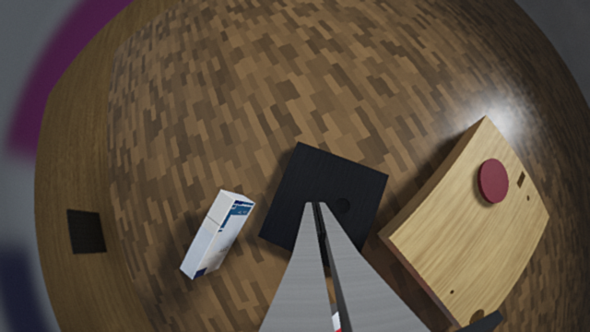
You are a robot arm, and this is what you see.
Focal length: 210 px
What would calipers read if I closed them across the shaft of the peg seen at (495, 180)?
About 4 centimeters.

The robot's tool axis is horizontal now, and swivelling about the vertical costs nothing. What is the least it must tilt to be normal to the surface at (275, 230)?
About 90 degrees.

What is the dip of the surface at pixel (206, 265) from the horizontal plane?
About 90 degrees.

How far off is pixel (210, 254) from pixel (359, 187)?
About 15 centimeters.

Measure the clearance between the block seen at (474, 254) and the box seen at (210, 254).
About 13 centimeters.

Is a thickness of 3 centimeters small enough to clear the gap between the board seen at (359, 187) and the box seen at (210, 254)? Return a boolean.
False

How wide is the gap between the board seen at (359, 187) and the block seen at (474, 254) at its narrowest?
About 1 centimeter.

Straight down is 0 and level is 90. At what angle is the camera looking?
About 15 degrees.

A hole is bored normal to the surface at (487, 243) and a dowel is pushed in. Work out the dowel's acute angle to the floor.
About 90 degrees.

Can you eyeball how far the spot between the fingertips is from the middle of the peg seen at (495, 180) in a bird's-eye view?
About 18 centimeters.

